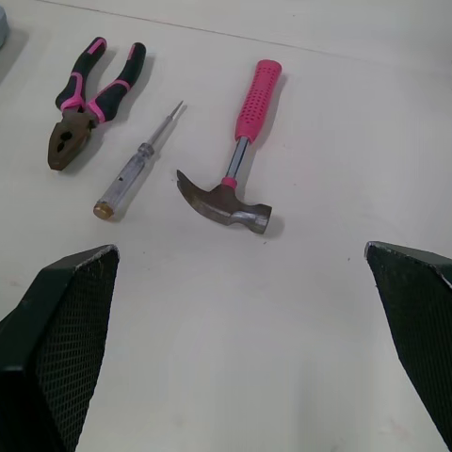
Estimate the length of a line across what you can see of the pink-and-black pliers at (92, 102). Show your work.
Real size: about 4.7 cm
Edges: (65, 87), (114, 116)
Apparent size = sqrt((114 - 65)^2 + (116 - 87)^2) = 57 px
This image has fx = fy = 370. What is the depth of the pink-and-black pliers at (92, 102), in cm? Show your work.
Depth = focal length * real size / apparent size = 370 * 4.7 / 57 = 30.5 cm
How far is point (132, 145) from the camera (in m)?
0.284
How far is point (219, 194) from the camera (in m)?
0.254
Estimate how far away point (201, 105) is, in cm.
31.2
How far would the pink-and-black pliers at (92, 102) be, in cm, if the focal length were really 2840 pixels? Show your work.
Depth = focal length * real size / apparent size = 2840 * 4.7 / 57 = 234.2 cm
